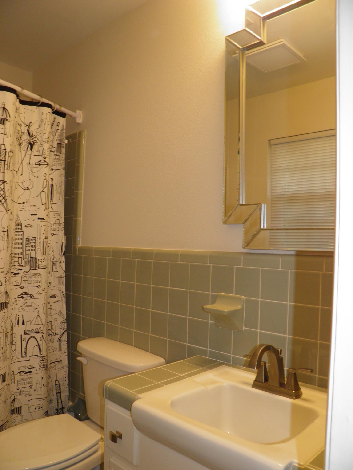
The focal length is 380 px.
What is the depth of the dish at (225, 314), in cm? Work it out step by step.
Edges: (201, 307), (244, 307)
Real size ≈ 15.6 cm
Size in the image = 244 − 201 = 43 px
Depth = focal length × real size / size in the image = 380 × 15.6 / 43 = 137.9 cm
